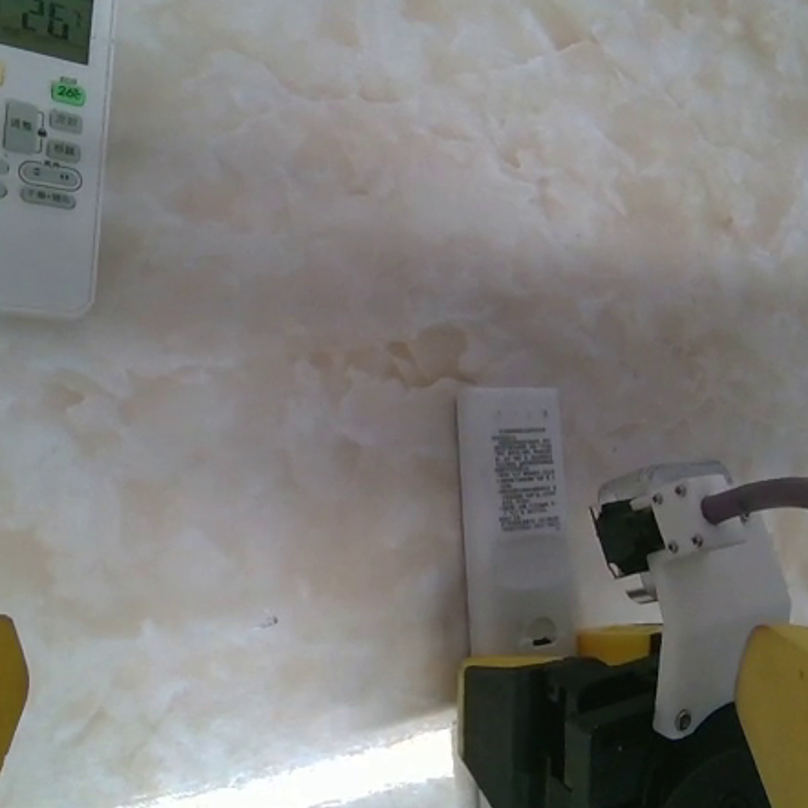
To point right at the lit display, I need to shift 118mm to the left and 81mm up.
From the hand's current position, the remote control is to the right.
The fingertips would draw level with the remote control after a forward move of 183mm.
